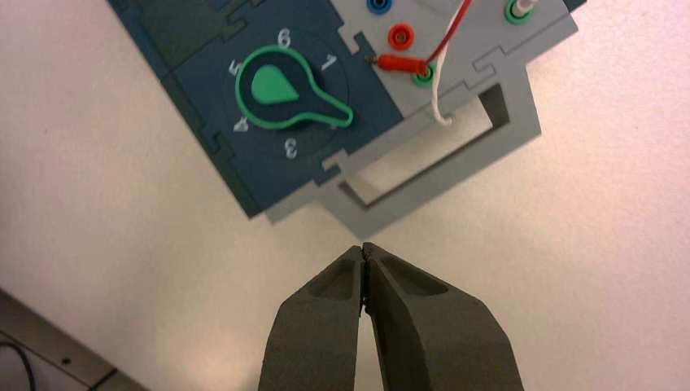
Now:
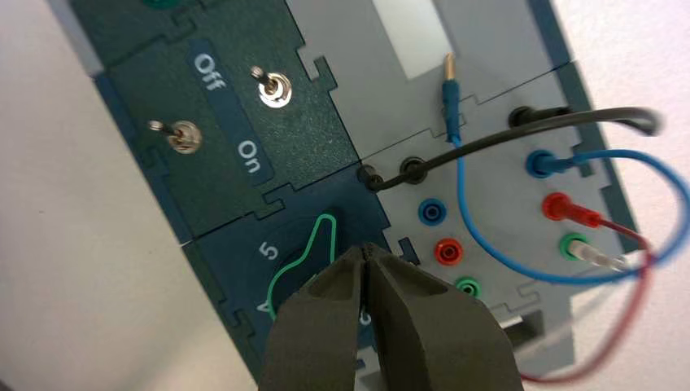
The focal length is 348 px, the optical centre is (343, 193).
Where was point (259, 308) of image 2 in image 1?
[235, 128]
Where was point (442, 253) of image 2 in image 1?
[394, 39]
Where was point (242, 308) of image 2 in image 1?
[220, 130]
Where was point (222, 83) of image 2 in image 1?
out of view
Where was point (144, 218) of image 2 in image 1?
[140, 122]
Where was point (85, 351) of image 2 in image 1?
[99, 264]
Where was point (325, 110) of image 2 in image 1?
out of view
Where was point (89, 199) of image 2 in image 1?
[90, 112]
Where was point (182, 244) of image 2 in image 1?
[159, 78]
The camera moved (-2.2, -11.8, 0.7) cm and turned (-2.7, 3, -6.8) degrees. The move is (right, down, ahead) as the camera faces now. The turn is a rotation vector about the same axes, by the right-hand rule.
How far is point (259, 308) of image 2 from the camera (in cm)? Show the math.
In image 1: (235, 128)
Lens distortion: small
With the camera's turn undone = (235, 128) rotated by (2.7, -3, 6.8) degrees = (223, 96)
Disparity in y = 96 - 308 = -212 px
Pixels from centre = 96 - 193 = -97 px
Depth = (focal length · move down - pixels from centre · move ahead) / disparity = (348 · (-11.8) - (-97) · 0.7) / (-212) = (-4106.4 - (-67.9)) / (-212) = -4038.5 / (-212) = 19.0 cm
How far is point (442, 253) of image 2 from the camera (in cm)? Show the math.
In image 1: (394, 39)
Lens distortion: small
With the camera's turn undone = (394, 39) rotated by (2.7, -3, 6.8) degrees = (396, 26)
Disparity in y = 26 - 253 = -227 px
Pixels from centre = 26 - 193 = -167 px
Depth = (focal length · move down - pixels from centre · move ahead) / disparity = (348 · (-11.8) - (-167) · 0.7) / (-227) = (-4106.4 - (-116.9)) / (-227) = -3989.5 / (-227) = 17.6 cm
